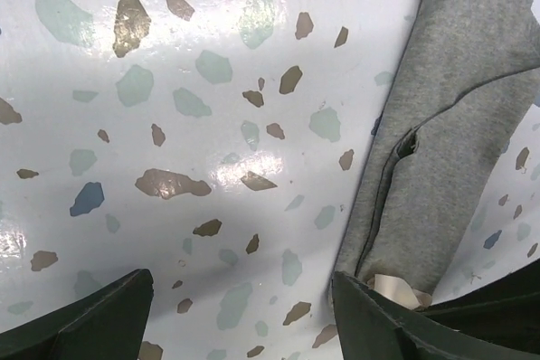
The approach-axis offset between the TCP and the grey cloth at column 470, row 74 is 11.4 centimetres.
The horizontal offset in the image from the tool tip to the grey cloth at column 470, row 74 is 12.9 centimetres right.
